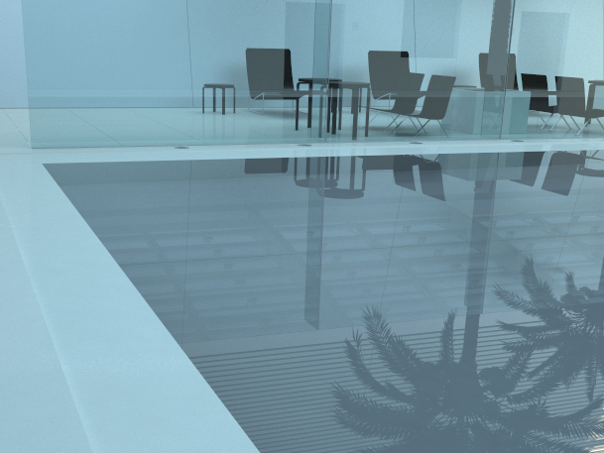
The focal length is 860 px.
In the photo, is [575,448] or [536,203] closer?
[575,448]

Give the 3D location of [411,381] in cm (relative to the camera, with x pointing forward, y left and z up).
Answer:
(379, -48, -68)

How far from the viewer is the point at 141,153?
35.4 feet

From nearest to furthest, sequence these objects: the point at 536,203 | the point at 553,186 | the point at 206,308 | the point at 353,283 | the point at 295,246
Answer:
1. the point at 206,308
2. the point at 353,283
3. the point at 295,246
4. the point at 536,203
5. the point at 553,186

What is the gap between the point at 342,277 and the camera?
548 centimetres

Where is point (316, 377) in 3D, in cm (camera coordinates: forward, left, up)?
(380, -7, -67)

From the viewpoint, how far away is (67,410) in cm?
325

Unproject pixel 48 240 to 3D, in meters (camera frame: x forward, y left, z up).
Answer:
(6.13, 1.80, -0.10)

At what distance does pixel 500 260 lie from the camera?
6.04 metres

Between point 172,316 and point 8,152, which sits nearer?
point 172,316

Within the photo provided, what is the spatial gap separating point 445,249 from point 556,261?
77 cm

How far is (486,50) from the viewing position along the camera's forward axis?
12858 mm

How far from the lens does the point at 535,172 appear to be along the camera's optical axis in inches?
404

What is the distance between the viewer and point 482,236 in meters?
6.78

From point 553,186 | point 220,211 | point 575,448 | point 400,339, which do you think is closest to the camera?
point 575,448

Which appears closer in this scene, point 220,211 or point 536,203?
point 220,211

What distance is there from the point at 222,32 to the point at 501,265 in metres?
6.55

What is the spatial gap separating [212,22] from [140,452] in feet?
29.5

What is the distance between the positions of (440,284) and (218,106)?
675 cm

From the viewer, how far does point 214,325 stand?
4.46 meters

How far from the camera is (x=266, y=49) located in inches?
458

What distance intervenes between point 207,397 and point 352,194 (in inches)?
201

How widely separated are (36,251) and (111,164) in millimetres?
4308
